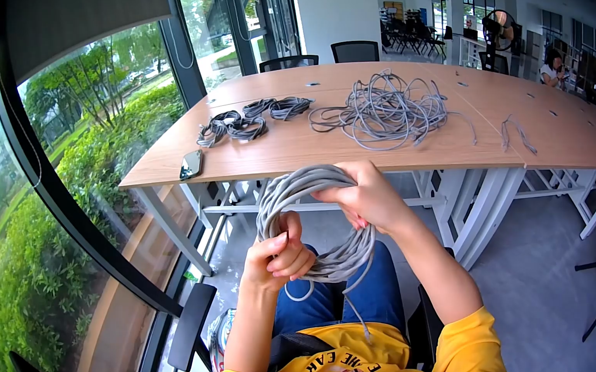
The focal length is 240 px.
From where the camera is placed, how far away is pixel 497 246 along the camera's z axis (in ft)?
3.052

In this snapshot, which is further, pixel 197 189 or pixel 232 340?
pixel 197 189

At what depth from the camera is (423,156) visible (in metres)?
0.576

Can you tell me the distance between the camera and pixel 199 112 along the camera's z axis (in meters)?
1.169

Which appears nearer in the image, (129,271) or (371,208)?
(371,208)

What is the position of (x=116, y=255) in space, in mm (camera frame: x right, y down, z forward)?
(-717, 266, 710)

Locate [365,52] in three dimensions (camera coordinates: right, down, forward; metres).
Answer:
(0.646, -1.305, 2.004)

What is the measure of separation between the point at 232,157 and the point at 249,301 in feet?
1.674

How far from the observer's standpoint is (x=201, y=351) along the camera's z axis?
43.0cm

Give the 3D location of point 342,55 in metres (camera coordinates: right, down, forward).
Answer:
(0.424, -1.281, 2.061)

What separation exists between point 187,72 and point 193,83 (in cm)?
8.9

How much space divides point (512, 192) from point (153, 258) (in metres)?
1.839

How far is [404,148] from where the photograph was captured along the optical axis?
0.596m

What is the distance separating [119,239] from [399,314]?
157.2cm

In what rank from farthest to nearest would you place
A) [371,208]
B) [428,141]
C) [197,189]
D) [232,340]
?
[197,189] → [428,141] → [232,340] → [371,208]

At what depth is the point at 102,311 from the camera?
2.607 ft

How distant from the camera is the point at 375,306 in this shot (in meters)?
0.496

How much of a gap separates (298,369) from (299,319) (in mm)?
204

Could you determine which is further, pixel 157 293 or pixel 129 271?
pixel 157 293

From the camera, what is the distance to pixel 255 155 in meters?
0.696

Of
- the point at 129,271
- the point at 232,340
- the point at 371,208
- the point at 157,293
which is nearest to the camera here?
the point at 371,208

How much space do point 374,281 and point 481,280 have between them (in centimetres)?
90.8

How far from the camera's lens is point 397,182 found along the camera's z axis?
79.02 inches
